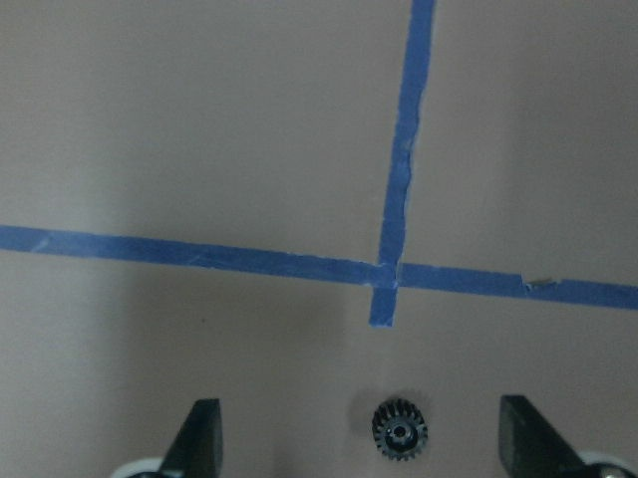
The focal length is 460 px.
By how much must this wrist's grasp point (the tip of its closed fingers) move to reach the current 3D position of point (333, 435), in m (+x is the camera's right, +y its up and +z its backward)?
(-0.007, -0.025, -0.036)

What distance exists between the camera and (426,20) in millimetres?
177

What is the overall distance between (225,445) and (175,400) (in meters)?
0.029

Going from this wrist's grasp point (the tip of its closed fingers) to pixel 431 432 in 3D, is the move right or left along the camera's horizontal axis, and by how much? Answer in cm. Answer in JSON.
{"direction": "right", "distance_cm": 3.4}

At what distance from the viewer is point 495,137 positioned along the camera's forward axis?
0.182 meters

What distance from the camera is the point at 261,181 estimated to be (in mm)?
184

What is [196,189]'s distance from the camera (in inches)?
7.25

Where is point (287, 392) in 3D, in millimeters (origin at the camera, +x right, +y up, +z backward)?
(-14, -64, -194)

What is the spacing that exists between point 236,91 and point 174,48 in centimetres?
2.8

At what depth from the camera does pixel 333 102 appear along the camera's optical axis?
0.180 metres

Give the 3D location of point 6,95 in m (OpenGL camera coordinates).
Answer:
(-0.123, 0.057, -0.180)

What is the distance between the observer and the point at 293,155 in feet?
0.600

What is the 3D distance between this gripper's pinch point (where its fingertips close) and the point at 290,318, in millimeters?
47

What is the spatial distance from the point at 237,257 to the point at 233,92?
6.5 cm

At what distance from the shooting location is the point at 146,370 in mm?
193

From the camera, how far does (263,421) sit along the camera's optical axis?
19.5 centimetres

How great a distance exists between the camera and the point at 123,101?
0.180 meters

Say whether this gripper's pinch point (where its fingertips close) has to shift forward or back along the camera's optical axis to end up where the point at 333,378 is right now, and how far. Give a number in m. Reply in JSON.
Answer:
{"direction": "forward", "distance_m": 0.033}

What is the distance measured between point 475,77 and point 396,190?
0.174 feet

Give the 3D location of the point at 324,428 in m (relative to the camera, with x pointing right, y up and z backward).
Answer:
(0.001, -0.080, -0.196)

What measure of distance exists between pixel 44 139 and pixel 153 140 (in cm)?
4.3

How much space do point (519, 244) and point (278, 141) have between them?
0.105m
